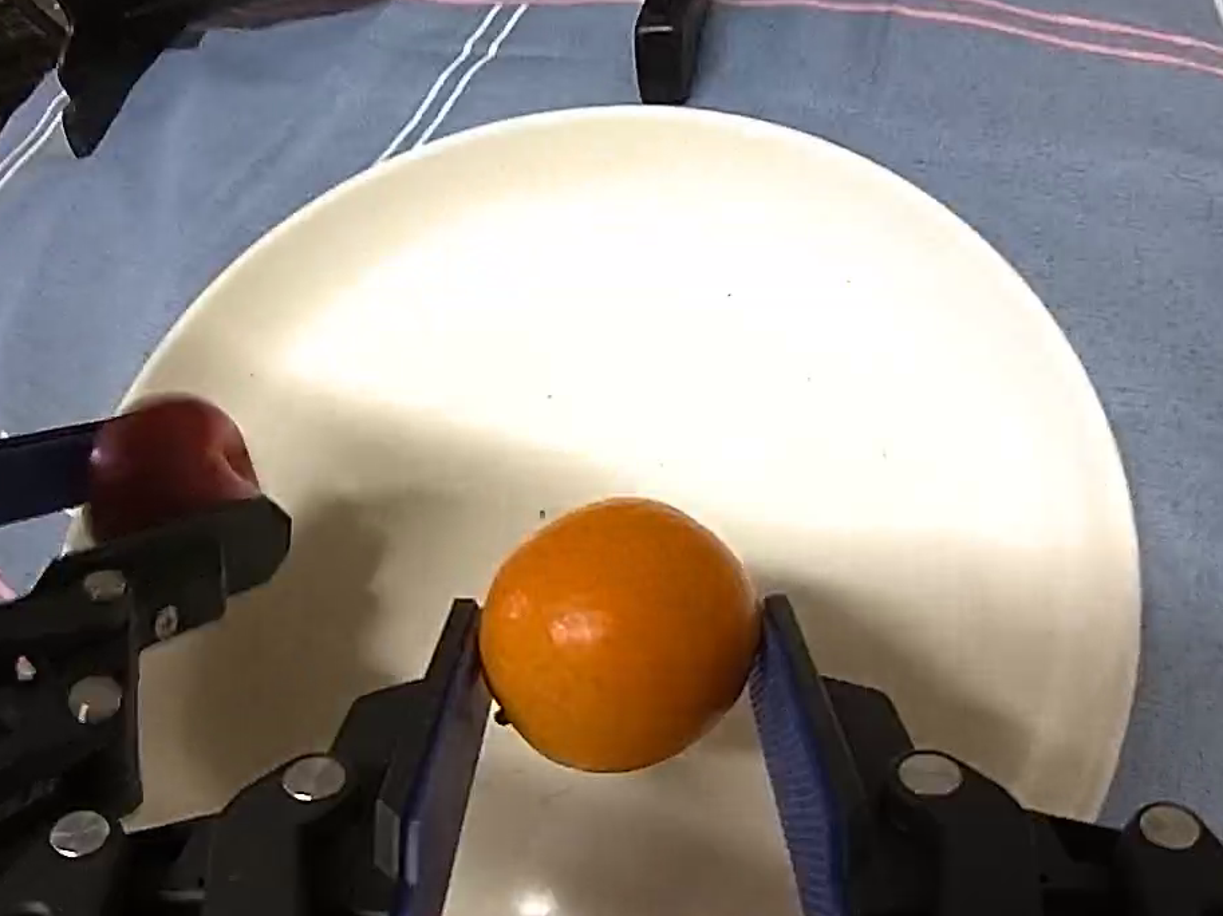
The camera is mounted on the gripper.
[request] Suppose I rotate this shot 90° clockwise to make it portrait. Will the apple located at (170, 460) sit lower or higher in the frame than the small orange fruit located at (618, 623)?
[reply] higher
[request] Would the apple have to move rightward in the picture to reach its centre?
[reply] yes
